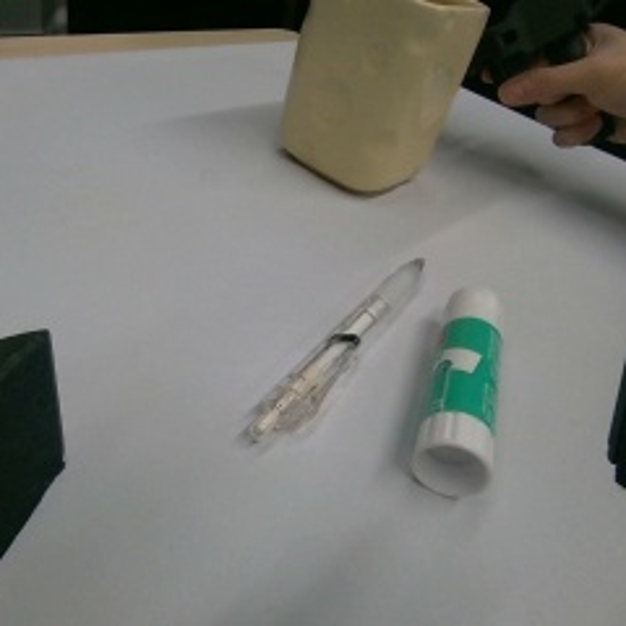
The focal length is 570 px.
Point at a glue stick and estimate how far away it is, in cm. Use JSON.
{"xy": [455, 444], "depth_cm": 17.8}
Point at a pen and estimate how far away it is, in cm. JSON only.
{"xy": [285, 410], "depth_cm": 19.5}
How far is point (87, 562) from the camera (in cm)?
14.9
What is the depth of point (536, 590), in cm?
17.4
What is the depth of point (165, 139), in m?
0.345
